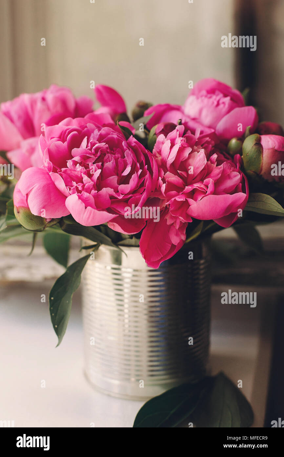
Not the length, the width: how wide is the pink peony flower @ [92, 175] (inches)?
~3.7 inches.

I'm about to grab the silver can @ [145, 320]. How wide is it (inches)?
~4.4 inches.

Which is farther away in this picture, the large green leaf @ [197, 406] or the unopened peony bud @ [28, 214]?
The large green leaf.

